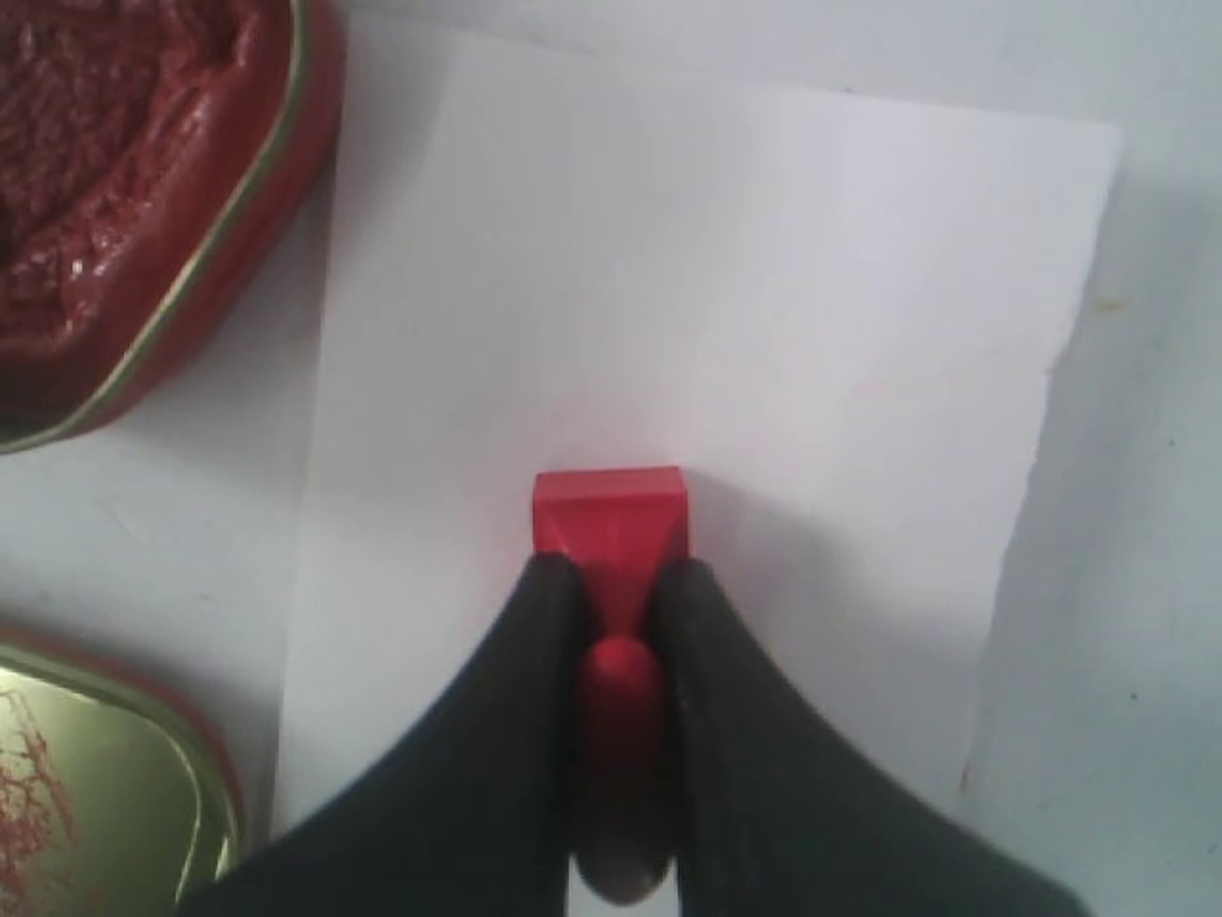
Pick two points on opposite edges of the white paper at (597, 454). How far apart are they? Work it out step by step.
Actual size ≈ 9.8 cm
Opposite edges: (313, 424), (1022, 500)
Size in the image = √((1022 - 313)² + (500 - 424)²) = 713 px
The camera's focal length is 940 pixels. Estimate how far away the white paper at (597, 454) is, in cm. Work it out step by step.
Distance from the camera = focal length × actual size / size in the image = 940 × 9.8 / 713 = 12.9 cm
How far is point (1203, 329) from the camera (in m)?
0.128
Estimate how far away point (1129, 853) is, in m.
0.144
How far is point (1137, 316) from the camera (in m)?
0.128
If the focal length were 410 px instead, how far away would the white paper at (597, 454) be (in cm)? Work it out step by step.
Distance from the camera = focal length × actual size / size in the image = 410 × 9.8 / 713 = 5.6 cm
